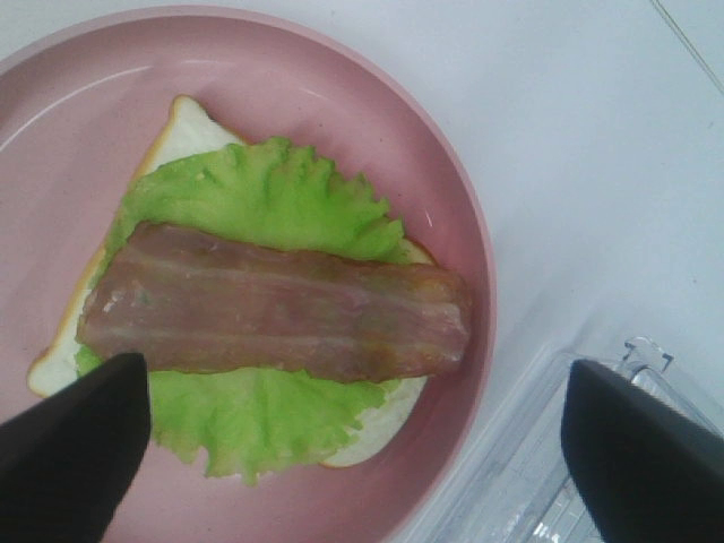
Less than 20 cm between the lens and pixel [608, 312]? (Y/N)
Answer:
N.
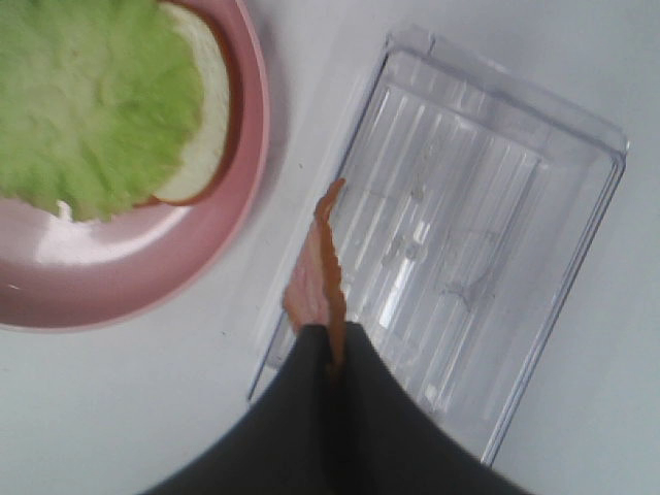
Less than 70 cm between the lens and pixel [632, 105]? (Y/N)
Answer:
Y.
